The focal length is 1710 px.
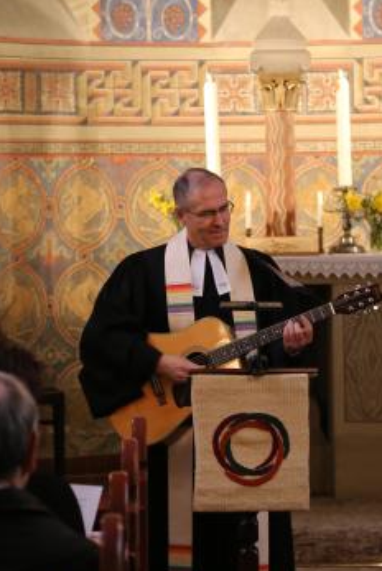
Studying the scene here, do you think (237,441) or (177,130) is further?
(177,130)

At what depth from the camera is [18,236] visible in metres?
9.89

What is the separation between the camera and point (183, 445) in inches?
235

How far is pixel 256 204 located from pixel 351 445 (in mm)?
2304

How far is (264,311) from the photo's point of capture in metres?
5.90

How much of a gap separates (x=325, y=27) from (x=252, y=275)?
4523 mm

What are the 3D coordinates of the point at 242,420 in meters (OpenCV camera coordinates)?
(0.16, 0.41, 5.15)

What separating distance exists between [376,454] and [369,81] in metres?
2.82

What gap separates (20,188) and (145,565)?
5.36m

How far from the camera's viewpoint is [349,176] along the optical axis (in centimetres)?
883

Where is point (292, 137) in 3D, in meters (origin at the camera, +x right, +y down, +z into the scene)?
(0.54, -0.80, 9.18)

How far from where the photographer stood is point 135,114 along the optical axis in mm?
10061

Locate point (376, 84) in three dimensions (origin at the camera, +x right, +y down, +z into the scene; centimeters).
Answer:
(110, -119, 1010)

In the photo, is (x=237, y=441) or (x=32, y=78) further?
(x=32, y=78)

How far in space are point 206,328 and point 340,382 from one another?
2608 millimetres

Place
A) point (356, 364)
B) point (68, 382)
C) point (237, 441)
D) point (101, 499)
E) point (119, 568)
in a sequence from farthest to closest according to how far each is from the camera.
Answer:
point (68, 382) → point (356, 364) → point (237, 441) → point (101, 499) → point (119, 568)

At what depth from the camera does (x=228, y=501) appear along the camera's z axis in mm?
5155

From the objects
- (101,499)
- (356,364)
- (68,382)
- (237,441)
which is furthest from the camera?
(68,382)

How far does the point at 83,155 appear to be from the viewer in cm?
1001

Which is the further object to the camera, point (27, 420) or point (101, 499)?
point (101, 499)

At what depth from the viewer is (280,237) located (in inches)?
347

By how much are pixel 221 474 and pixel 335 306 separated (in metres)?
0.63

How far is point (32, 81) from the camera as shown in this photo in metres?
9.97
